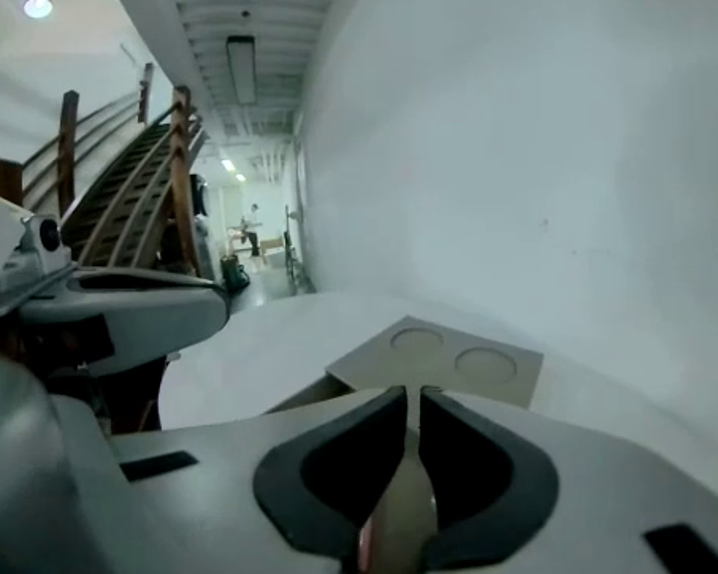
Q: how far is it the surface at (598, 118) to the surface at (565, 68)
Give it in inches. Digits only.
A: 3.9
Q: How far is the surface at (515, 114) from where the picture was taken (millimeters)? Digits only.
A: 278
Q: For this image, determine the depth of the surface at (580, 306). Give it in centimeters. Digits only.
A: 25.8
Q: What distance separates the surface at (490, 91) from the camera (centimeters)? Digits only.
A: 30.6
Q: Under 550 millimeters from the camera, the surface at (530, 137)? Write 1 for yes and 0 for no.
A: 1
